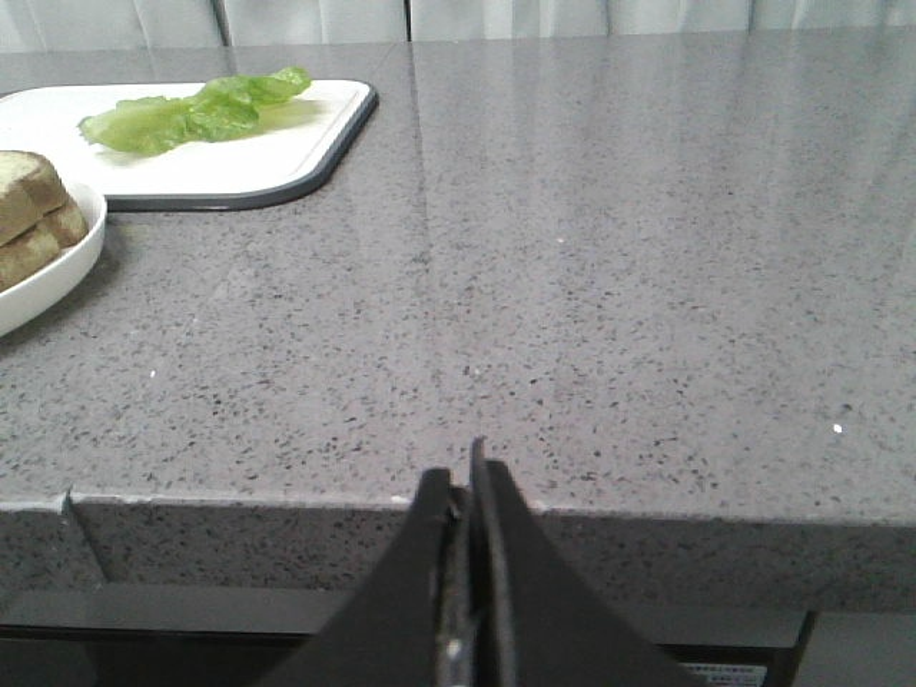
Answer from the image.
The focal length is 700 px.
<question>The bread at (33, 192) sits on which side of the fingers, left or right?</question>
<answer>left</answer>
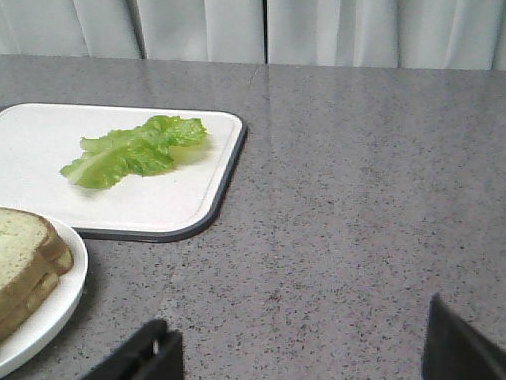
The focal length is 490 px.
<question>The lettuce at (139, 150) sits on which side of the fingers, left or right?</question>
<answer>left</answer>
